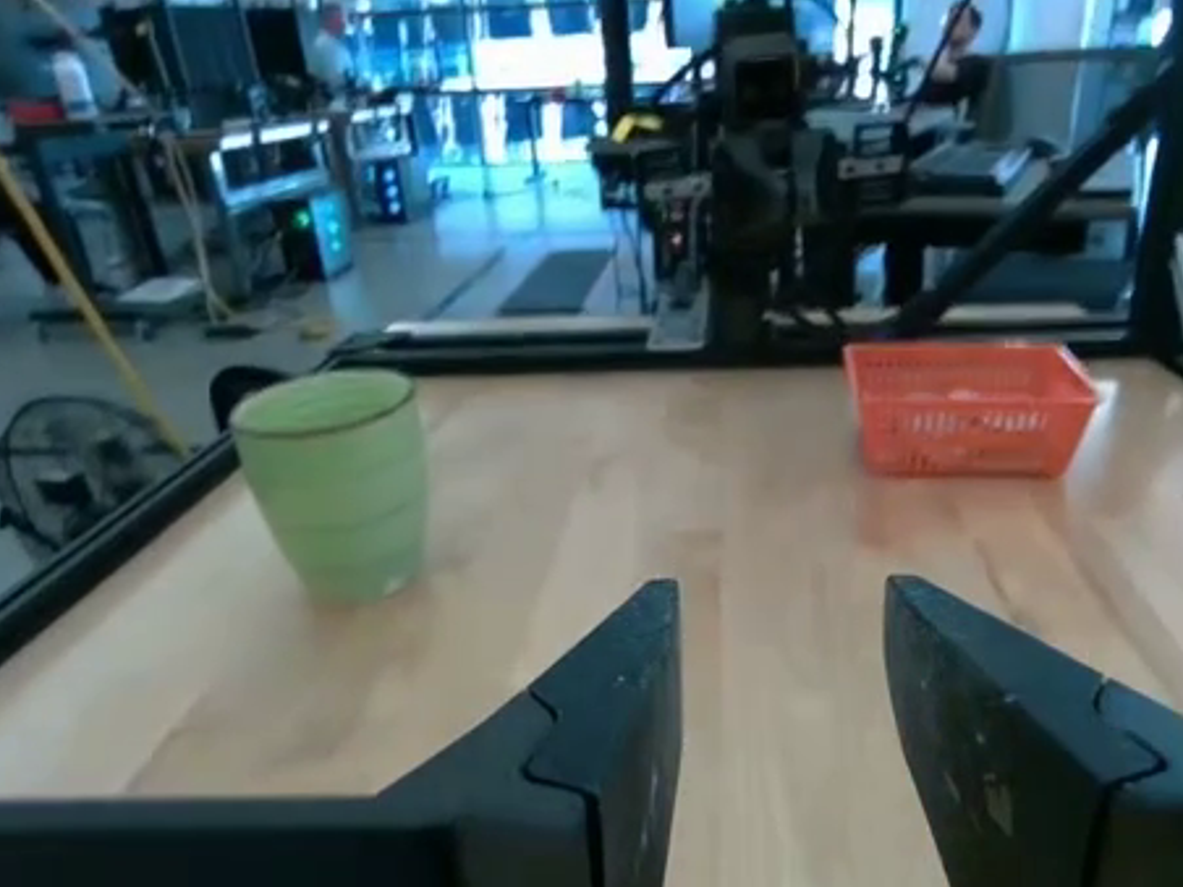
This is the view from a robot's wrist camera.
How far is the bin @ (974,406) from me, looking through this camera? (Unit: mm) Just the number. 521
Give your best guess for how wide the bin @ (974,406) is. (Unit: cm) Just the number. 14.2
